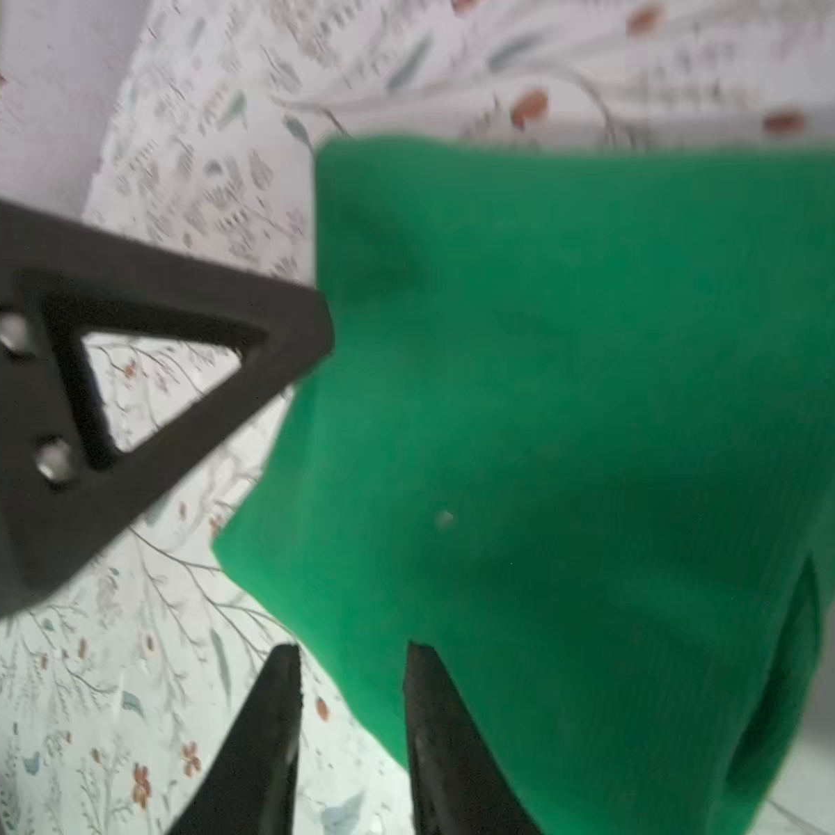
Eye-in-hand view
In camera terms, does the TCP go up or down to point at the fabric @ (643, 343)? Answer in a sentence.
The gripper should go up.

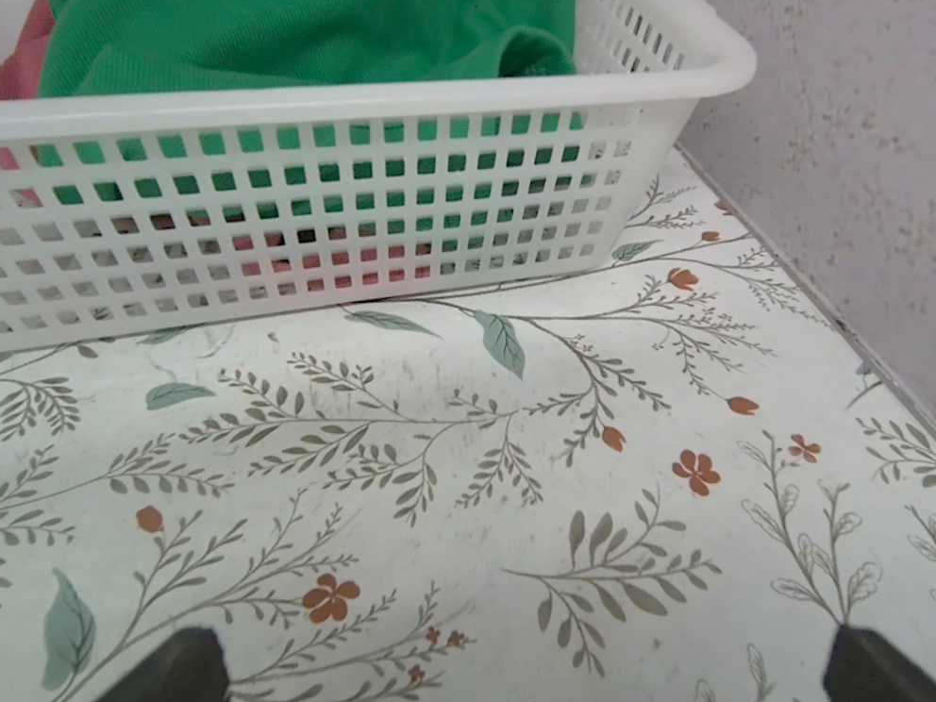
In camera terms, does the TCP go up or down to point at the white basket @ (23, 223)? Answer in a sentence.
The gripper should go up.

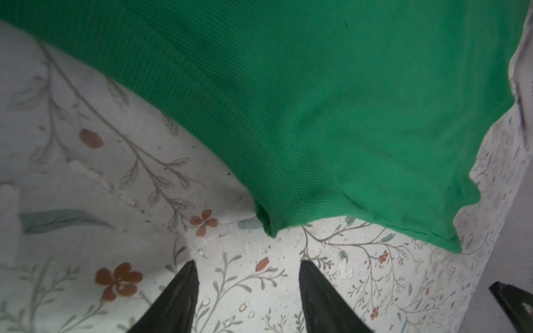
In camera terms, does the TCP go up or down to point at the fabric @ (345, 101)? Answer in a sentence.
The gripper should go up.

